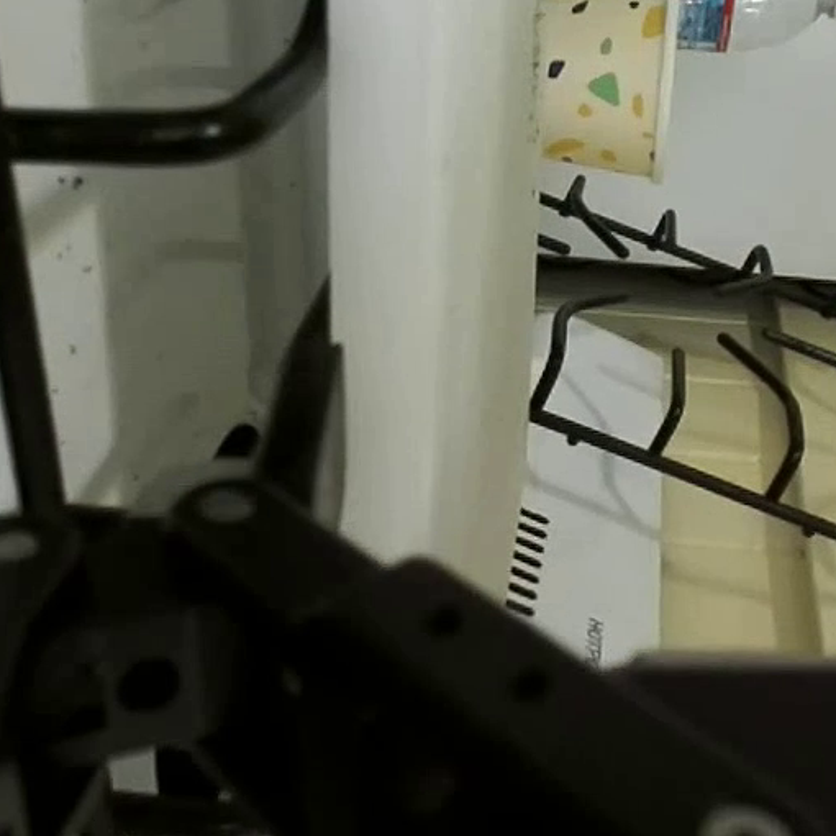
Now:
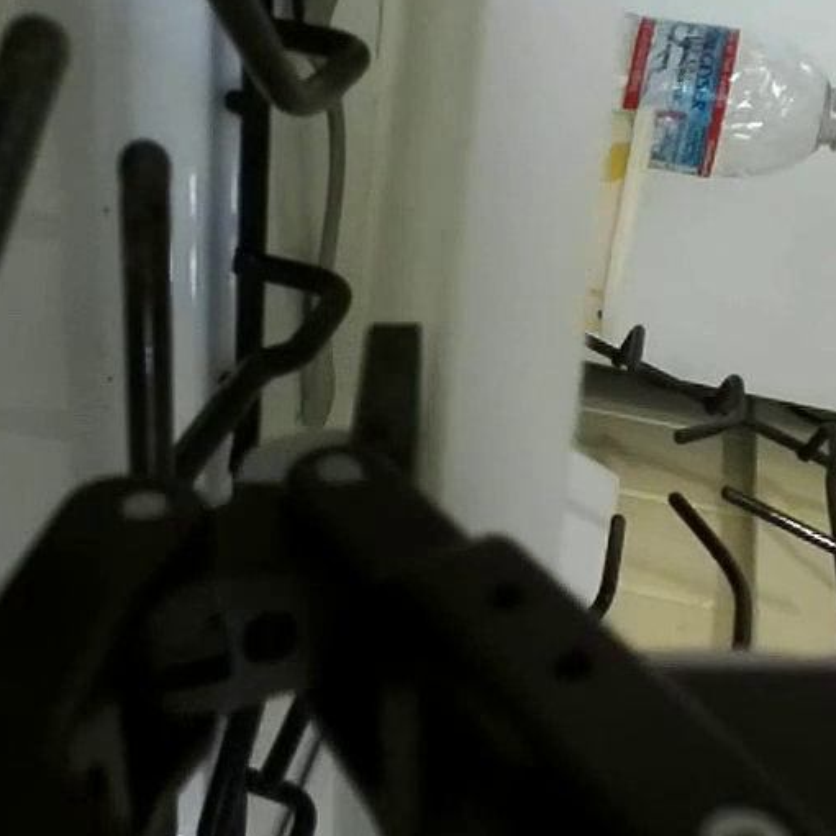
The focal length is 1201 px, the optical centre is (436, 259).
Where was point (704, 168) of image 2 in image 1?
[721, 42]
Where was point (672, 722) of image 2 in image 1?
on the gripper
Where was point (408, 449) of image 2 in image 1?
on the gripper
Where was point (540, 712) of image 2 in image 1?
on the gripper
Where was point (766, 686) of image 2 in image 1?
on the gripper
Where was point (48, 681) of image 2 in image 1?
on the gripper
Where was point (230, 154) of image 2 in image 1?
out of view
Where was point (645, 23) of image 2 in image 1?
out of view
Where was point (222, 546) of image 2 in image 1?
on the gripper
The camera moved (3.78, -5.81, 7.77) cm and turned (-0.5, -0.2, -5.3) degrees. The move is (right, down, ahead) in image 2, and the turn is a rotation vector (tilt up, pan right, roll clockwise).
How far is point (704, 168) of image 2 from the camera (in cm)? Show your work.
Same point in image 1: (721, 42)
Lens distortion: small
Corrected for the turn = (721, 42) rotated by (0.5, 0.2, 5.3) degrees = (745, 59)
Shift in y = 59 − 168 = -109 px
Pixels from centre = 59 − 259 = -200 px
Depth = (focal length × move down − pixels from centre × move ahead) / shift = (1201 × (-5.81) − (-200) × 7.77) / (-109) = (-6977.81 − (-1554)) / (-109) = -5423.81 / (-109) = 49.8 cm
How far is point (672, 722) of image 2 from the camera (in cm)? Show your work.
Same point in image 1: it moves with the camera, so can't triangulate
Estimated depth ≈ 7.8 cm
